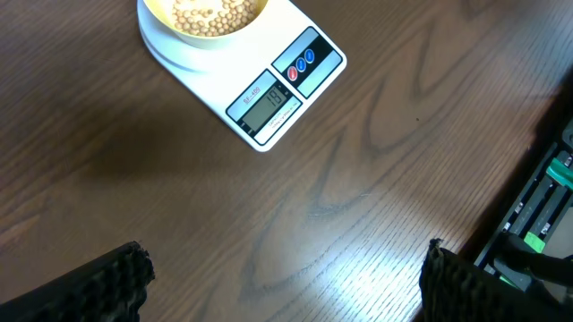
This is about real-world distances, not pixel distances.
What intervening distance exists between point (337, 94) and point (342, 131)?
4.6cm

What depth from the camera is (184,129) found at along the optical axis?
1.053 feet

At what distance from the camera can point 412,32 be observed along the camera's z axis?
36.8cm

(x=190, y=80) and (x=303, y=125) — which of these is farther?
(x=303, y=125)

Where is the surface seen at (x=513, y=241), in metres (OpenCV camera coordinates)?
(0.251, 0.089, 0.322)

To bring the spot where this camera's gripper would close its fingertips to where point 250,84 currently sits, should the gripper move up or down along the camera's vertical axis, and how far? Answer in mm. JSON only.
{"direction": "up", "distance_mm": 116}

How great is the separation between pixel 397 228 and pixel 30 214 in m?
0.390

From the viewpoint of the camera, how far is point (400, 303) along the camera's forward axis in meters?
0.325

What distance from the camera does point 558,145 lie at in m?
0.353

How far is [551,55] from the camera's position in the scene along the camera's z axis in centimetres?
38.8

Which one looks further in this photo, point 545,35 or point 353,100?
point 545,35

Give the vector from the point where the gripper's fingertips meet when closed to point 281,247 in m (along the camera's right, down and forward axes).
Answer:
(-0.007, 0.060, 0.222)

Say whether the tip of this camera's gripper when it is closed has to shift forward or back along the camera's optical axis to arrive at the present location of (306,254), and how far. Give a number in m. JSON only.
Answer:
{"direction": "forward", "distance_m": 0.224}

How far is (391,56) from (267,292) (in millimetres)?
313

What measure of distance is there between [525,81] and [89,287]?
0.493 metres

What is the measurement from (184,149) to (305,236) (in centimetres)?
16.3

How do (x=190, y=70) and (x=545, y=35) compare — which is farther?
(x=545, y=35)

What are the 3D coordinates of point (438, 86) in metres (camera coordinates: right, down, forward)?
(0.187, -0.094, 0.363)

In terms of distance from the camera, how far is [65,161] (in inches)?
11.92

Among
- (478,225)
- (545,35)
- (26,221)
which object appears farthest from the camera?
(545,35)

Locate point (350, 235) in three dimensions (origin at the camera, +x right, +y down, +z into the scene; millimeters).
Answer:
(69, 84, 327)

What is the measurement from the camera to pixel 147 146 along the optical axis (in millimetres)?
314

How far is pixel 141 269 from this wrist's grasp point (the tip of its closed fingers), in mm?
46

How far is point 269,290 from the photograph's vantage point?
31.0cm

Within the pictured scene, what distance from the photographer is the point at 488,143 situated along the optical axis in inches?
14.24

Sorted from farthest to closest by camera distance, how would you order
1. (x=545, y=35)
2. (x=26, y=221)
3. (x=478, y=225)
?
(x=545, y=35) > (x=478, y=225) > (x=26, y=221)

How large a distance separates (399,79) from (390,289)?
249mm
